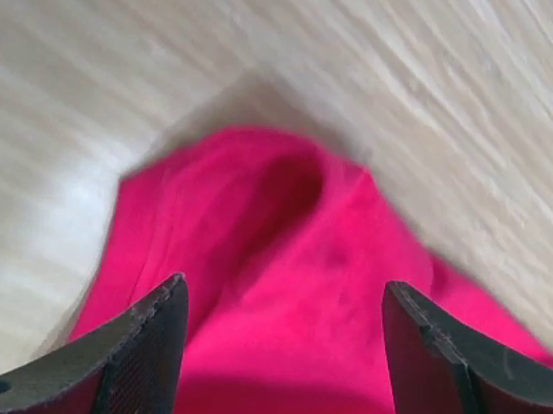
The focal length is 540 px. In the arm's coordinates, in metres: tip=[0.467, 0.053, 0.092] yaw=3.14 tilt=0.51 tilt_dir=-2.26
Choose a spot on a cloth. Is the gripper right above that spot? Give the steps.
Cloth: pixel (282, 233)
Going straight down, the gripper lands at: (230, 190)
Gap right in the picture ~ 0.020 m
Gap up in the picture ~ -0.021 m
Picture right, in the arm's axes = (cos(yaw), sin(yaw)) = (cos(3.14), sin(3.14)) = (-1.000, 0.002)
Picture up, in the arm's axes = (-sin(yaw), cos(yaw)) = (-0.002, -1.000)
Move = gap right * picture right + gap up * picture up = 0.020 * (-1.000, 0.002) + (-0.021) * (-0.002, -1.000) = (-0.020, 0.021) m
New position = tip + move = (0.467, 0.053) + (-0.020, 0.021) = (0.447, 0.074) m
Length of the move = sqrt((-0.020)**2 + 0.021**2) = 0.029 m
Lined up (within 0.02 m)? 0.029 >= 0.02, so no
